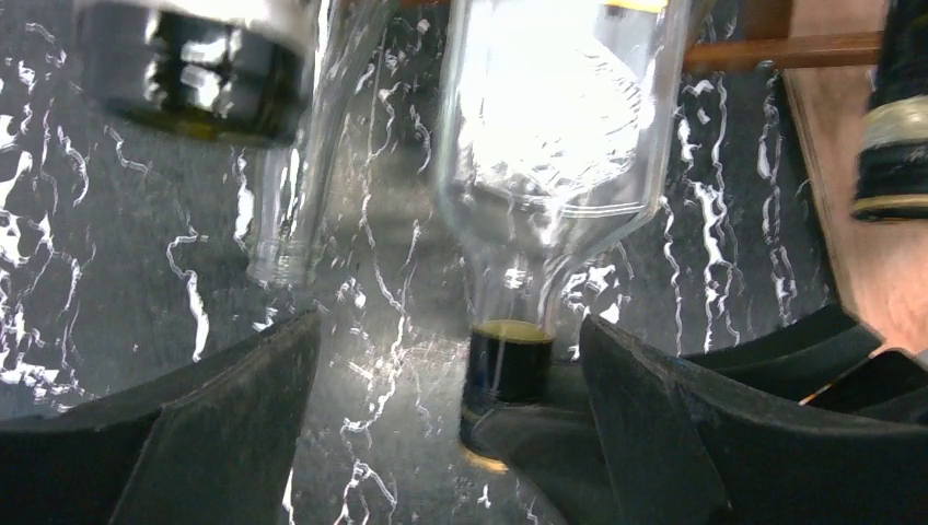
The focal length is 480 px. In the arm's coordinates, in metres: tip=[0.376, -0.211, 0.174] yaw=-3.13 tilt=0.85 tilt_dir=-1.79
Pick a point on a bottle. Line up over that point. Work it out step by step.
Bottle: at (561, 70)
Spot straight below the gripper: (389, 281)
Offset right in the image ≈ 0.026 m
Offset up in the image ≈ 0.073 m
Image right, in the arm's axes = (cos(yaw), sin(yaw)) = (cos(-3.13), sin(-3.13)) = (-1.000, -0.012)
Image up, in the arm's axes = (-sin(yaw), cos(yaw)) = (0.012, -1.000)
Move = offset right × image right + offset up × image up = 0.026 × (-1.000, -0.012) + 0.073 × (0.012, -1.000) = (-0.025, -0.073) m
Target = tip + move = (0.376, -0.211) + (-0.025, -0.073) = (0.351, -0.284) m
Length of the move = √((-0.025)² + (-0.073)²) = 0.077 m
Lined up before the move (within 0.02 m)? 0.077 ≥ 0.02, so no
